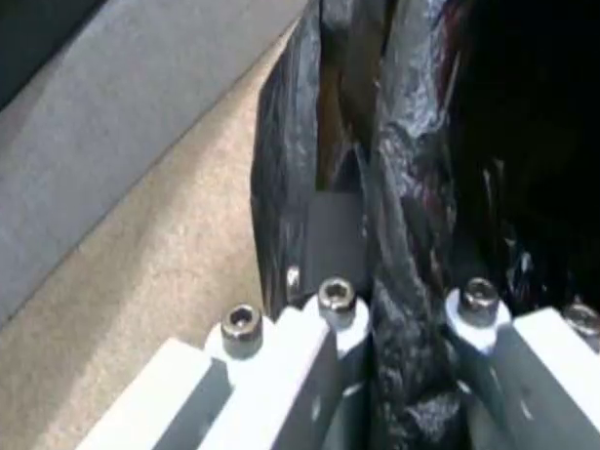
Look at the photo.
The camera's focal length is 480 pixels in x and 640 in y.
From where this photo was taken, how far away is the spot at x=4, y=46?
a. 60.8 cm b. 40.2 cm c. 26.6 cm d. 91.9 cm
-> b. 40.2 cm
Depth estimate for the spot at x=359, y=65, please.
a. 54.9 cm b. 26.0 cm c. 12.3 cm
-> c. 12.3 cm
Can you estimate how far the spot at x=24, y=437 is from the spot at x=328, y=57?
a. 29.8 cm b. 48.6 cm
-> b. 48.6 cm
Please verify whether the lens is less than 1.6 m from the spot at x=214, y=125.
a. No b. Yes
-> b. Yes
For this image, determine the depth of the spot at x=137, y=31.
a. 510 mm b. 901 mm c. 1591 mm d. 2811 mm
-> a. 510 mm
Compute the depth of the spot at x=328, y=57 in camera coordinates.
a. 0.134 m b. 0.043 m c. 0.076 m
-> a. 0.134 m
